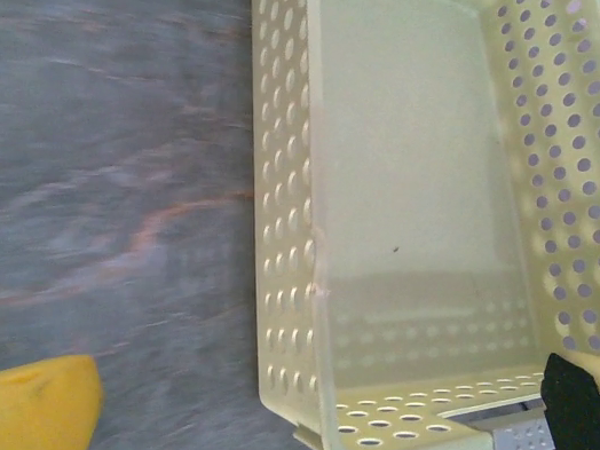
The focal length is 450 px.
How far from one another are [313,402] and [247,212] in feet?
0.34

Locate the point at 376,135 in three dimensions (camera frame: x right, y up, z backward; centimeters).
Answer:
(4.5, 5.3, -26.6)

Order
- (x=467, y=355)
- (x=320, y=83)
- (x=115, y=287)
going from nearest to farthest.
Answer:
(x=320, y=83) < (x=115, y=287) < (x=467, y=355)

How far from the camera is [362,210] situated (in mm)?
251

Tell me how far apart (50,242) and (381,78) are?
204mm

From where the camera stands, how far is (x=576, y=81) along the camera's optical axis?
0.27 meters

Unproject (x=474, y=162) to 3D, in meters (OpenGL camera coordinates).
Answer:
(0.119, 0.043, -0.302)

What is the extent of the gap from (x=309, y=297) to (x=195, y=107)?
0.378 feet

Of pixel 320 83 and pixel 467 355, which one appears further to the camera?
pixel 467 355

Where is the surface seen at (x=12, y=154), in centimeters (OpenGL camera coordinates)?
(-11.1, 2.7, -17.4)

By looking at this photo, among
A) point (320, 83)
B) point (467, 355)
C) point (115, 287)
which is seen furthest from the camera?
point (467, 355)

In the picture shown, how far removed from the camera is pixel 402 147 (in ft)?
0.90

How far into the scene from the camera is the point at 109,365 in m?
0.18

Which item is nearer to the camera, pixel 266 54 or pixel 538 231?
pixel 266 54

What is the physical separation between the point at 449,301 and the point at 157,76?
201 mm

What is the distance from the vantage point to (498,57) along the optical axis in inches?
12.78

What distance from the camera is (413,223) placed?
0.27m

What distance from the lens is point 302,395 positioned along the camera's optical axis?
156 mm

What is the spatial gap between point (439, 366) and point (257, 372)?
10.6 cm

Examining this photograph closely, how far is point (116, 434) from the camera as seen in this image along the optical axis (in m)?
0.18

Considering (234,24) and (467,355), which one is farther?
(467,355)

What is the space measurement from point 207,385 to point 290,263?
0.07 metres

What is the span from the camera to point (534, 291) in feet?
0.97
